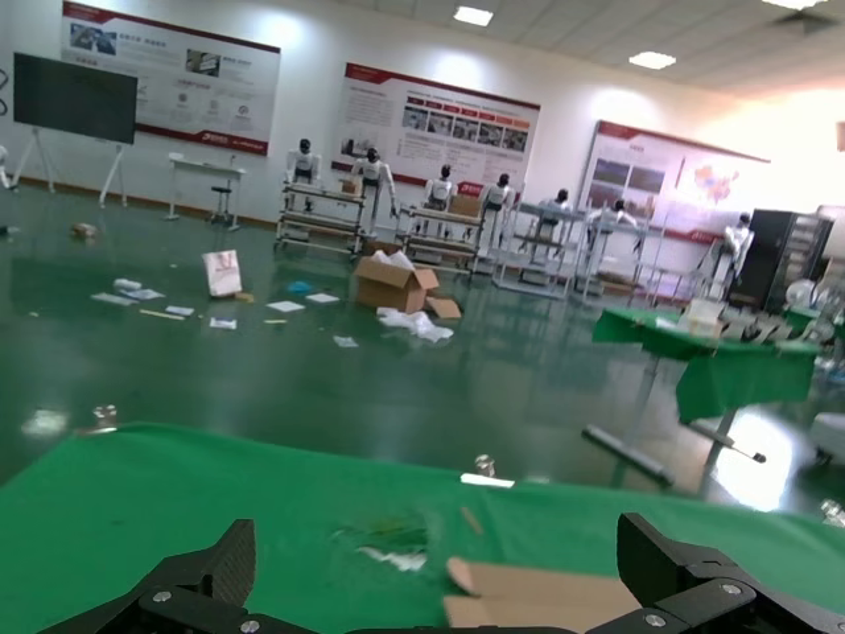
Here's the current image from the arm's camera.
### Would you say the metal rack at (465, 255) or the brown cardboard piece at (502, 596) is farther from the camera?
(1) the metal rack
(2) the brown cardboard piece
1

